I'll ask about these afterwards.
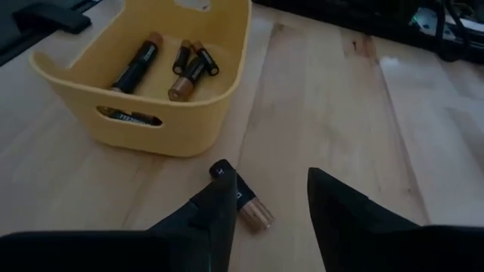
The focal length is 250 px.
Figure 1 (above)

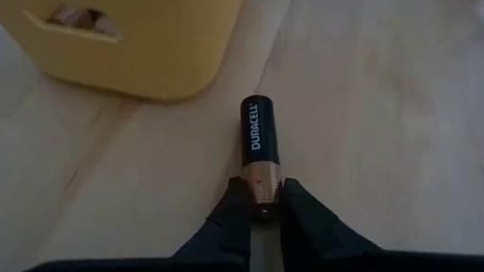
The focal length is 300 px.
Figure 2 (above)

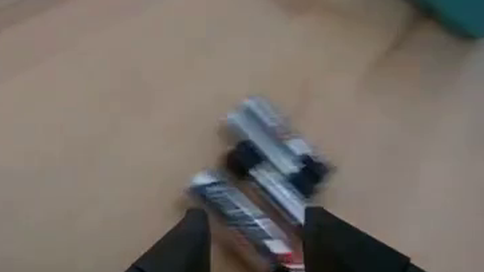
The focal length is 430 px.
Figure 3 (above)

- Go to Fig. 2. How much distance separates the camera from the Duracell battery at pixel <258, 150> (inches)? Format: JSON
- {"estimate_in": 4.2}
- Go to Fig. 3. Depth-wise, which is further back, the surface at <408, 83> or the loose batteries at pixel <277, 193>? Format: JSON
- {"estimate": "surface at <408, 83>"}
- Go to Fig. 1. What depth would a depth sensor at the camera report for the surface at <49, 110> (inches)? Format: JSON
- {"estimate_in": 6.7}
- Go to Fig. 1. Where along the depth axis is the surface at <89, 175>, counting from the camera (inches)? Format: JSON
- {"estimate_in": 5.8}
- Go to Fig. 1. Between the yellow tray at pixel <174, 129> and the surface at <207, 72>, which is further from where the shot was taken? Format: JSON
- {"estimate": "surface at <207, 72>"}
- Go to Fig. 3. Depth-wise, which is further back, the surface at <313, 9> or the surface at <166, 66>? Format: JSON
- {"estimate": "surface at <313, 9>"}
